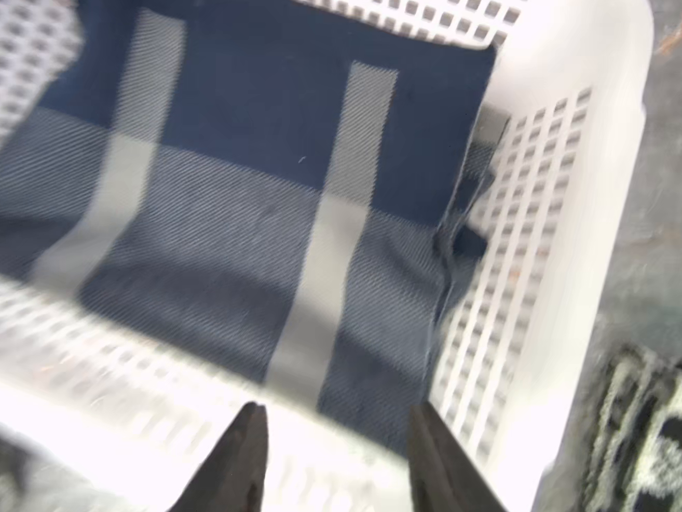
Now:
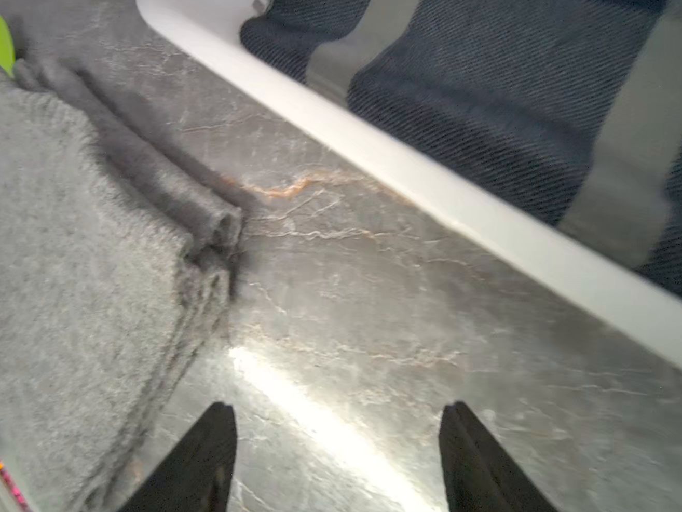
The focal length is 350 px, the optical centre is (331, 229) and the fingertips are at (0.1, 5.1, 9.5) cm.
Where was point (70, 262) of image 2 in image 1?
out of view
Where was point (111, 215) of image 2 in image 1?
out of view
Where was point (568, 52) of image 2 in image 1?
[269, 222]
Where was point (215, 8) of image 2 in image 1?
out of view
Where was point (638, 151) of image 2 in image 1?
[323, 297]
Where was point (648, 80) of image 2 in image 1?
[322, 242]
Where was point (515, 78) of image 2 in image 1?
[234, 247]
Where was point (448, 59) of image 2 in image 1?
[178, 236]
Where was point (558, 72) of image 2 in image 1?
[265, 239]
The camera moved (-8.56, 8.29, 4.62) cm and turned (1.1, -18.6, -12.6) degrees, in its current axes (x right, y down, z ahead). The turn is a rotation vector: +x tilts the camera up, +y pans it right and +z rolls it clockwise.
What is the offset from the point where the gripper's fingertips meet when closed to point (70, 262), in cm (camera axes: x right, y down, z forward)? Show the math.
In image 1: out of view, so can't triangulate
Depth ≈ 24.6 cm
Right of the camera = (x - centre x) × depth / focal length = (70 - 331) × 24.6 / 350 = -18.3 cm
Down from the camera = (y - centre y) × depth / focal length = (262 - 229) × 24.6 / 350 = 2.3 cm
Offset = (right, down, depth) - fingertips = (-18.3, 2.3, 24.6) - (0.1, 5.1, 9.5) = (-18.4, -2.8, 15.1) cm
Would closing now pinch that exact spot? no
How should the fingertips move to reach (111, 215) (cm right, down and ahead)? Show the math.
In image 1: out of view, so can't triangulate
Depth ≈ 22.6 cm
Right of the camera = (x - centre x) × depth / focal length = (111 - 331) × 22.6 / 350 = -14.2 cm
Down from the camera = (y - centre y) × depth / focal length = (215 - 229) × 22.6 / 350 = -0.9 cm
Offset = (right, down, depth) - fingertips = (-14.2, -0.9, 22.6) - (0.1, 5.1, 9.5) = (-14.3, -6.0, 13.1) cm
Would closing now pinch that exact spot? no
